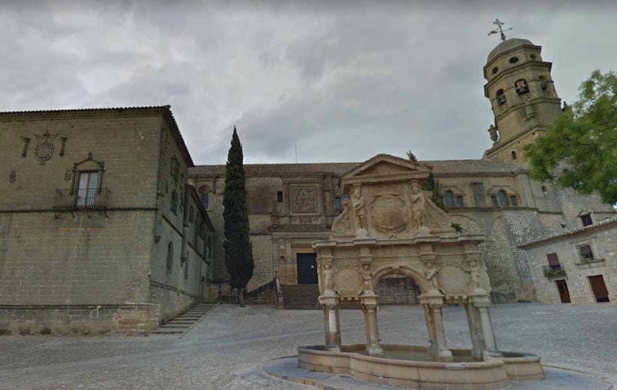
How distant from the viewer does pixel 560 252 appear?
2496 cm

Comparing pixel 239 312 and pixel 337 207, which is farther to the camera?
pixel 337 207

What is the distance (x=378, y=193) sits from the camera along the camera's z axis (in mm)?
8313

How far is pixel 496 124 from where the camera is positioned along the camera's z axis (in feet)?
124

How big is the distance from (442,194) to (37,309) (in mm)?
30388

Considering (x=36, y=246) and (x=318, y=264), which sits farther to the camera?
(x=36, y=246)

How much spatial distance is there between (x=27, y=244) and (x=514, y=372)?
18.1 metres

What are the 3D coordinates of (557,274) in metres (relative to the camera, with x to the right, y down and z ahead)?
(18.27, 5.84, 24.75)

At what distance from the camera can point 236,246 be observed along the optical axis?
22777mm

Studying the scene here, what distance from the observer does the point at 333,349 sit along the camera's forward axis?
7.43 metres

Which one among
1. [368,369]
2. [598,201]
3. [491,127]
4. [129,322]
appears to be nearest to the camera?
[368,369]

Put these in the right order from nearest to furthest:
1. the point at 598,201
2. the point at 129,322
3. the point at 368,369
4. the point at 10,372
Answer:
the point at 368,369 < the point at 10,372 < the point at 129,322 < the point at 598,201

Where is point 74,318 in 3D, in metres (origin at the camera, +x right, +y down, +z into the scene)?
(-9.29, 4.89, 13.48)

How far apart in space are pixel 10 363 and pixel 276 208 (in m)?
21.8

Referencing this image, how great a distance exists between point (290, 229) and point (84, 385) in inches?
844

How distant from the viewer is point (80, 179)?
15866 mm

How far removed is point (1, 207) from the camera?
50.4 feet

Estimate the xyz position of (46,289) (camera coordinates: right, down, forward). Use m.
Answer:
(-10.78, 3.88, 14.00)

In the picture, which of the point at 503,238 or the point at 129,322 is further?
the point at 503,238

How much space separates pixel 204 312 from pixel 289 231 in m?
10.7

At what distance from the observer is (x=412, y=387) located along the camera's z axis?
5.63 m

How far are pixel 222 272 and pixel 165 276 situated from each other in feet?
36.6

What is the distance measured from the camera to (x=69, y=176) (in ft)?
52.0
